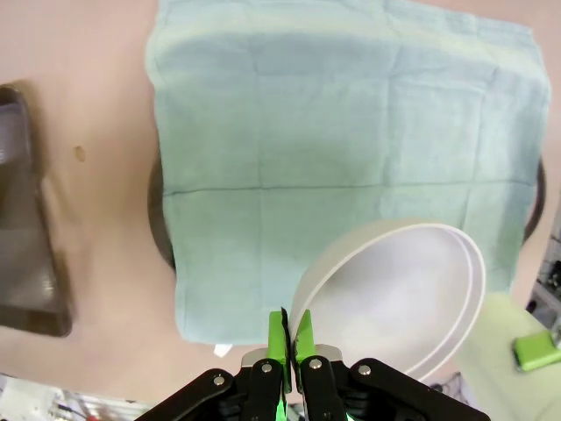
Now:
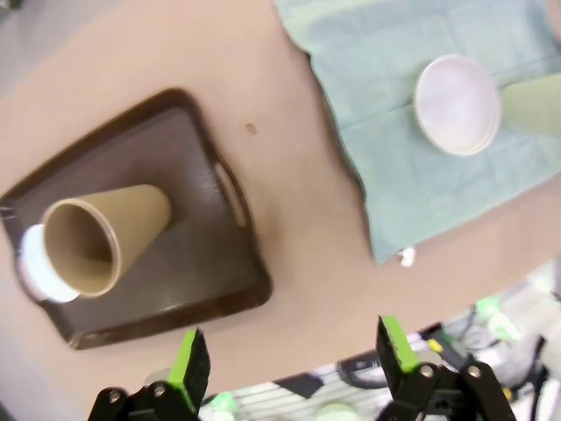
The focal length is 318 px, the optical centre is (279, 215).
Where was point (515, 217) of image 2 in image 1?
hidden
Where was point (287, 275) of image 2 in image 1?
[92, 316]
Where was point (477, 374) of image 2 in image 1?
on the gripper
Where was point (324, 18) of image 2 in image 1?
[198, 41]
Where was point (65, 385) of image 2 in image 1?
out of view
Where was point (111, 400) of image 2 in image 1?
on the gripper
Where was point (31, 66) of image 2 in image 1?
out of view
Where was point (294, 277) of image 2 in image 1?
[100, 321]
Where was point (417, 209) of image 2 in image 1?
[243, 311]
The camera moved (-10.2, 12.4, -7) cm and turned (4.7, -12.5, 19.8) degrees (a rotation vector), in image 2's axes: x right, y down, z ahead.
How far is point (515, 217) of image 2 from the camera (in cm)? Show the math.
Match in image 1: hidden, so can't triangulate
Estimated depth ≈ 38.5 cm
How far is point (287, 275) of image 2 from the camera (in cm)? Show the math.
Match in image 1: (92, 316)
Lens distortion: too large to triangulate
Estimated depth ≈ 41.1 cm
